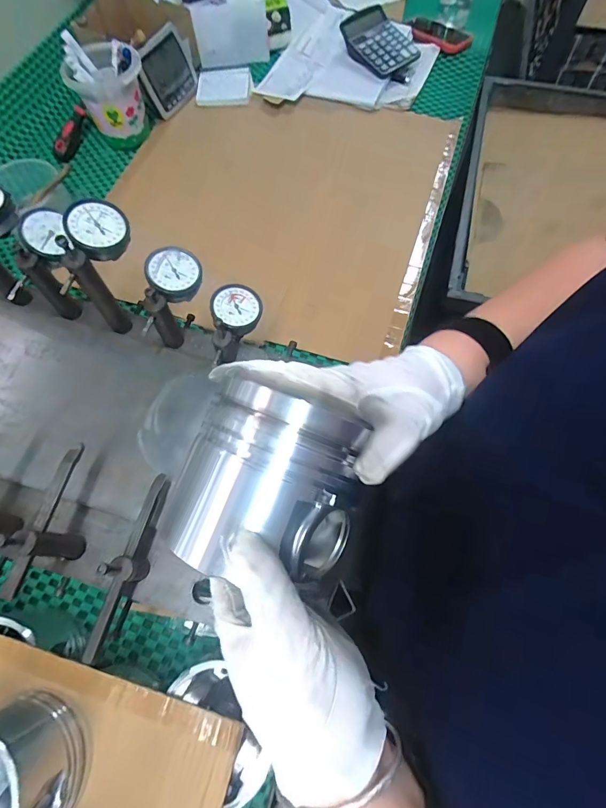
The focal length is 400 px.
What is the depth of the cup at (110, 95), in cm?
75.1
